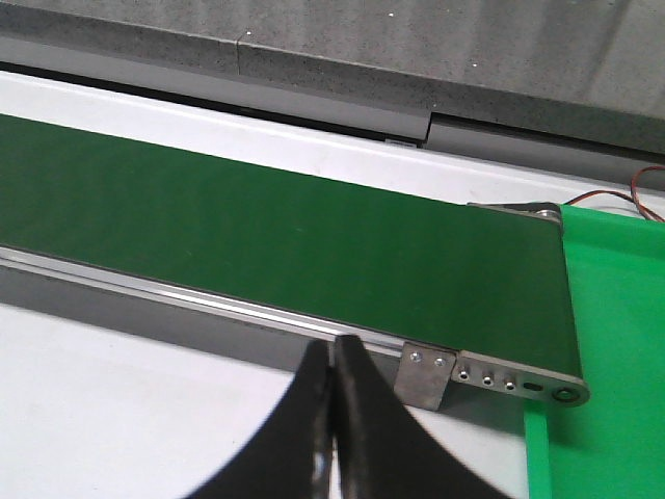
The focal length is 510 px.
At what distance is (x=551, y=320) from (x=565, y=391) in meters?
0.048

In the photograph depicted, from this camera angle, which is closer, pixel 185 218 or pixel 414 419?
pixel 414 419

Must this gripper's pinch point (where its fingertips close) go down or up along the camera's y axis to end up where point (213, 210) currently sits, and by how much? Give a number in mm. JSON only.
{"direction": "up", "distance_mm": 53}

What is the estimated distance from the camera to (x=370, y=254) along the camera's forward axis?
378mm

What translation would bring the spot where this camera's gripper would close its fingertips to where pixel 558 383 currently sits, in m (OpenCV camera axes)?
(0.136, 0.056, 0.196)

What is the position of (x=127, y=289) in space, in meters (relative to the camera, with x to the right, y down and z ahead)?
(-0.140, 0.036, 0.357)

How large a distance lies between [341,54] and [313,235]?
0.264 m

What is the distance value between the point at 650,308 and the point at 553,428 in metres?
0.168

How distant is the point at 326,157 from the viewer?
23.01 inches

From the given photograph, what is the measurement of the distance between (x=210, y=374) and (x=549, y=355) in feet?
0.765

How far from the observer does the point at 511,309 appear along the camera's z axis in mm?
349

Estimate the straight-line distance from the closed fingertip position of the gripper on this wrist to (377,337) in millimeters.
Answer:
217

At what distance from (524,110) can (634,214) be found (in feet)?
0.526

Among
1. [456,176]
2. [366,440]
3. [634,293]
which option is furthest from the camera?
[456,176]

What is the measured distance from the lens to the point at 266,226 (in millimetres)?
392

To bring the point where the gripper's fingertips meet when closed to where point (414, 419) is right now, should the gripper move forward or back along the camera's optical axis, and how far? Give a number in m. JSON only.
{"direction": "back", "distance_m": 0.037}

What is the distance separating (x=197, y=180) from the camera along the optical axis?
42.6cm

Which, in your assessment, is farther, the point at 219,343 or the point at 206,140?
the point at 206,140

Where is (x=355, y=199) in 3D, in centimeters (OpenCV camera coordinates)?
(2.2, -3.2, 42.2)

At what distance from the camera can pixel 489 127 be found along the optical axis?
584 mm

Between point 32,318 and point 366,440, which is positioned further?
point 32,318

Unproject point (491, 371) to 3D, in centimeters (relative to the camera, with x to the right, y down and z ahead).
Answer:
(10.1, 8.3, 32.0)

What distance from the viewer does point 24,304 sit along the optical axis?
40.8cm

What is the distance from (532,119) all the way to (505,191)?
0.080 meters

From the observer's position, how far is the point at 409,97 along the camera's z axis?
557 mm

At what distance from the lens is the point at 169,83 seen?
0.621 metres

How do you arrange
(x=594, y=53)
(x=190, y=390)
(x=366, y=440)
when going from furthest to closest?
1. (x=594, y=53)
2. (x=190, y=390)
3. (x=366, y=440)
